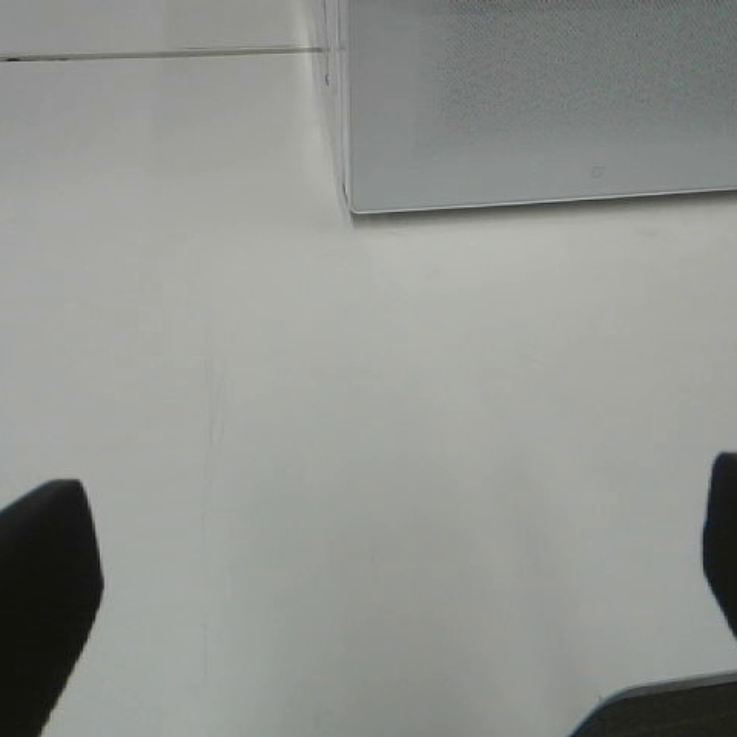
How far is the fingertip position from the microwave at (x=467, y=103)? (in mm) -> 379 mm from the fingertips.
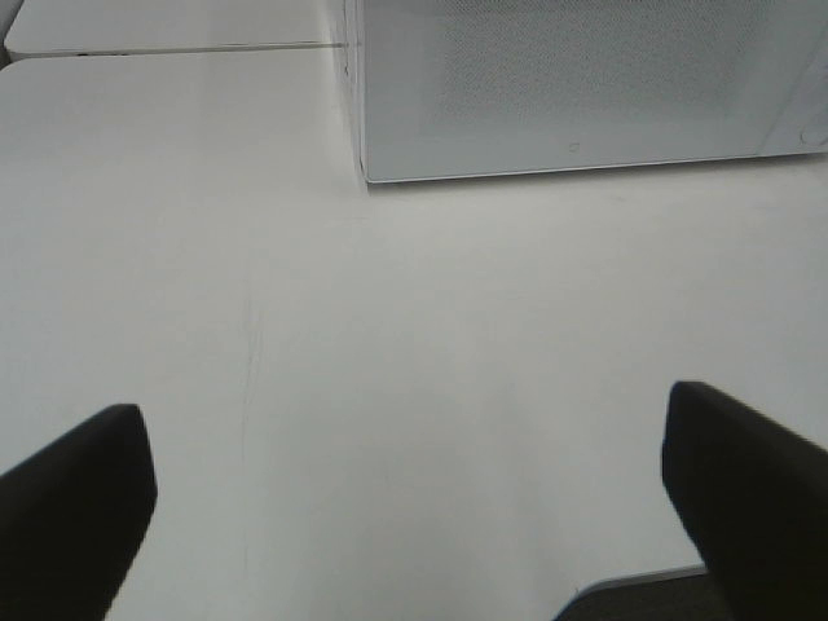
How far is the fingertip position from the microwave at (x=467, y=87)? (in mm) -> 409 mm from the fingertips.
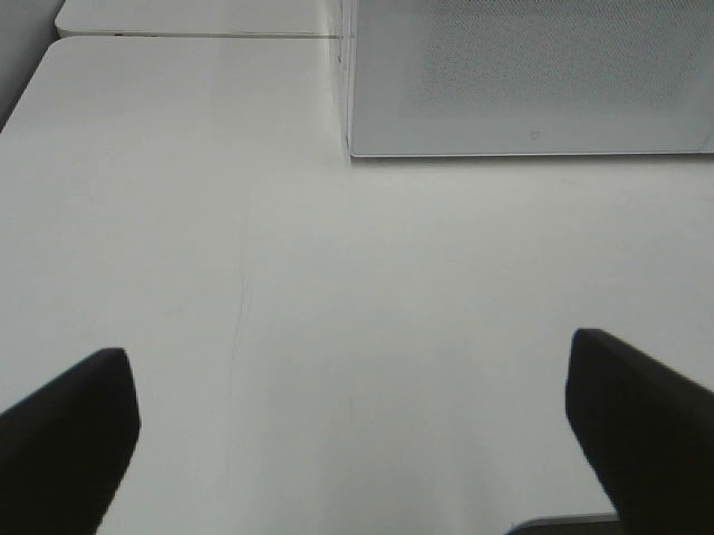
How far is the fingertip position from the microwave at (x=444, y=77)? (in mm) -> 408 mm from the fingertips.
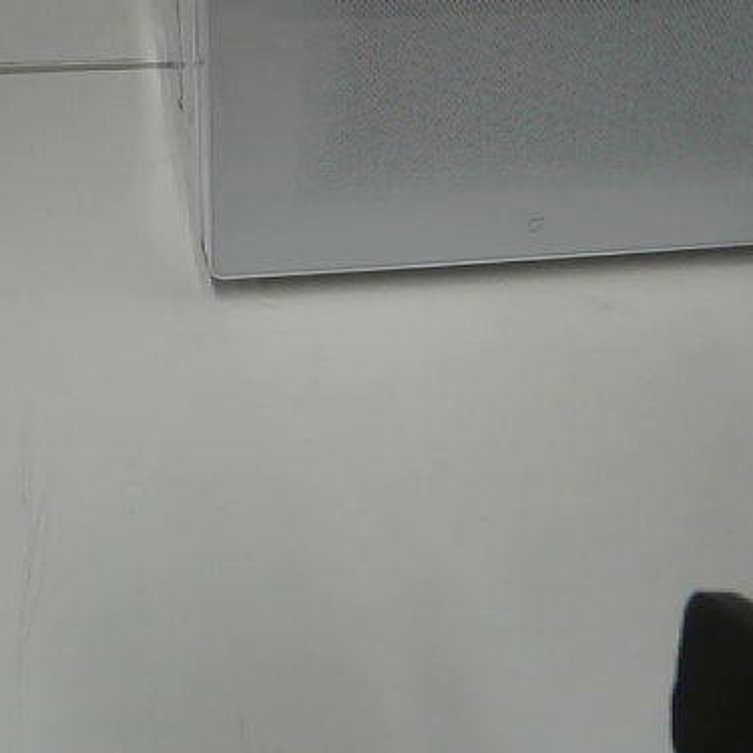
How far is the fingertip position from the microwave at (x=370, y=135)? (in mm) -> 409 mm from the fingertips.
